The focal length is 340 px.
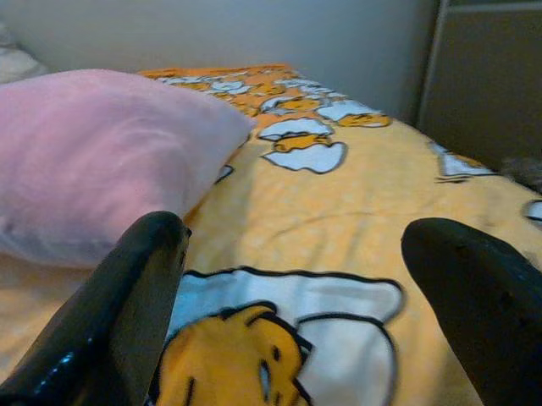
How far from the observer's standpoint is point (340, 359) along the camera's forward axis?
0.28 m

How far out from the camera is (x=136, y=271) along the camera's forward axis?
0.07 meters

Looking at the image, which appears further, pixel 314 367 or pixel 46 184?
pixel 314 367

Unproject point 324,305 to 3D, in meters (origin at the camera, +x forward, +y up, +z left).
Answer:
(0.308, -0.094, -0.047)

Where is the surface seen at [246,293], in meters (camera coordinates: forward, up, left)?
(0.308, -0.084, 0.023)

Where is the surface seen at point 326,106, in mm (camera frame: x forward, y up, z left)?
(787, 214, -124)

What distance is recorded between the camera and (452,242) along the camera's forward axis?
0.08 metres

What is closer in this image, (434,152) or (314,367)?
(314,367)

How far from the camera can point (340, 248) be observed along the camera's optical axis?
35.6 cm

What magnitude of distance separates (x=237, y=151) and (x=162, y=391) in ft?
1.28

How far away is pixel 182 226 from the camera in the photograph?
103mm

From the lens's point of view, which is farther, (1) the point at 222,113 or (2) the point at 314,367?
(1) the point at 222,113

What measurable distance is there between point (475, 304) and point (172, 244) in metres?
0.07

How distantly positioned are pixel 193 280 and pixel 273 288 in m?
0.07

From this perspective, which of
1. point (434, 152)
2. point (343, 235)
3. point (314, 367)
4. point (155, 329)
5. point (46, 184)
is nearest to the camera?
point (155, 329)

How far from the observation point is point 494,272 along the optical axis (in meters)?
0.07

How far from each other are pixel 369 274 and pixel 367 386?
97 mm

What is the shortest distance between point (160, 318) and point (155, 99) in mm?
276

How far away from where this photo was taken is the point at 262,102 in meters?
0.85

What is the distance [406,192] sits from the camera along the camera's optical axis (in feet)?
1.46

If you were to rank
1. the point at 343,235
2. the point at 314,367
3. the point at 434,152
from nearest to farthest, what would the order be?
the point at 314,367 < the point at 343,235 < the point at 434,152

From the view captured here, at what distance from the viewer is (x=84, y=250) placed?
215mm

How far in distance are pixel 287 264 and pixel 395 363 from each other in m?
0.12
